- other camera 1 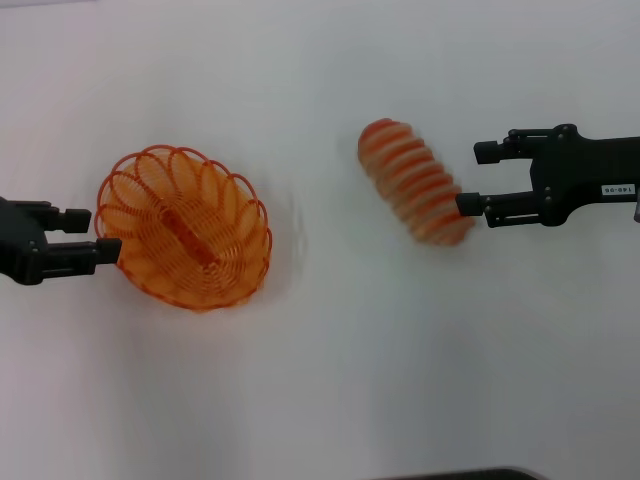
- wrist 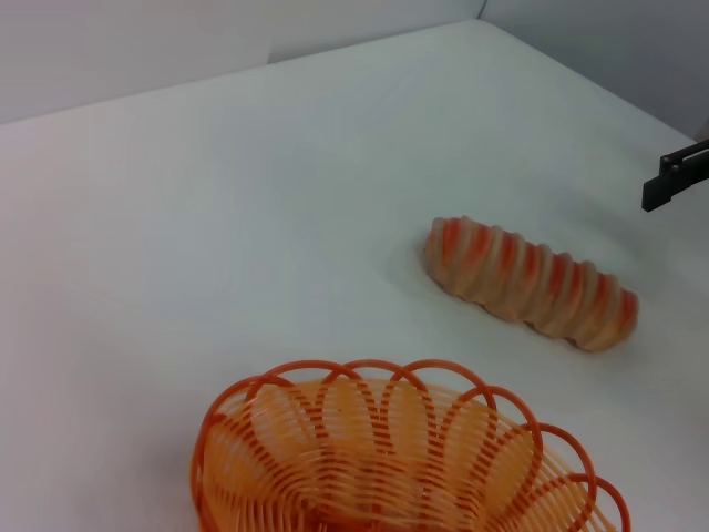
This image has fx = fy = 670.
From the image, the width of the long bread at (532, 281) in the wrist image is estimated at 5.5 centimetres.
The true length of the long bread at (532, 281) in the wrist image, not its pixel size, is 13.6 centimetres.
